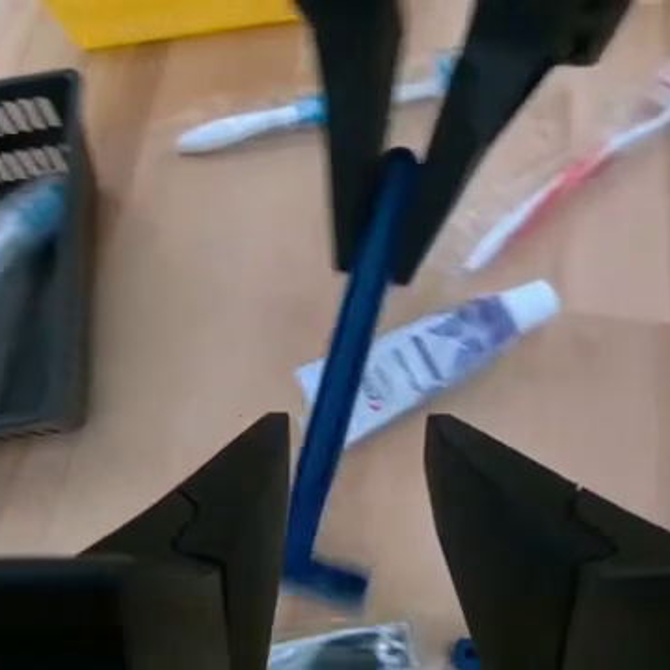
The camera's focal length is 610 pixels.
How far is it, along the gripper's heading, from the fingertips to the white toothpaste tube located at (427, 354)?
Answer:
111mm
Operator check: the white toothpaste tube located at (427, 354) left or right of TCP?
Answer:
right
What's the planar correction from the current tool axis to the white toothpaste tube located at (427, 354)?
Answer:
right by 34mm, then down by 25mm
